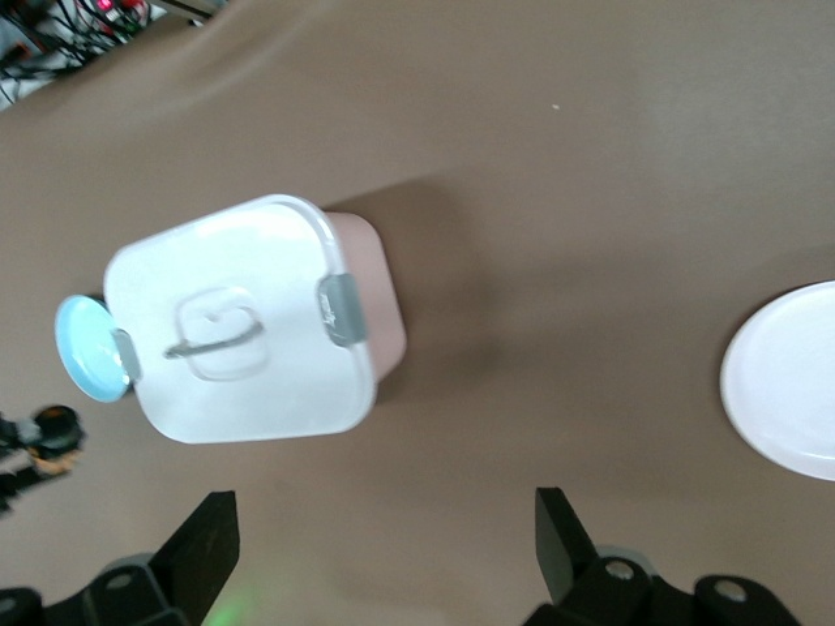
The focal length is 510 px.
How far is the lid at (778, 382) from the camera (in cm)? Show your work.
Real span: about 15.6 cm
Edges: (778, 299), (778, 463)
Span in the image = 463 - 299 = 164 px
Distance from the camera = focal length * real span / span in the image = 510 * 15.6 / 164 = 48.5 cm
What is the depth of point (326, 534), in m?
0.75
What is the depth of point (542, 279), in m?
0.53
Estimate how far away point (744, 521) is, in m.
0.51
